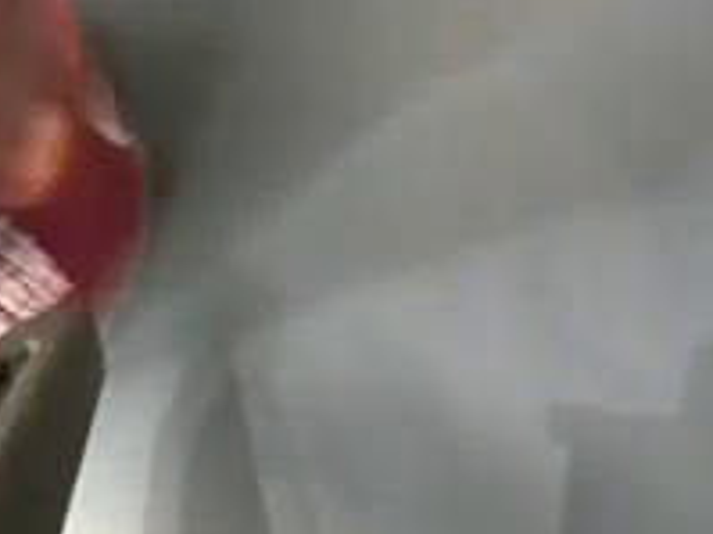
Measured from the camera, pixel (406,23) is 0.183m away.
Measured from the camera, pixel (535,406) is 0.154m away.
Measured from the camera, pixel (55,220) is 0.133m away.
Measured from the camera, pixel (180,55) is 0.182m away.
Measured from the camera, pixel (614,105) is 0.175m away.
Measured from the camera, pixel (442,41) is 0.181m away.
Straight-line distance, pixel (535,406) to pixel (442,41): 0.060m.
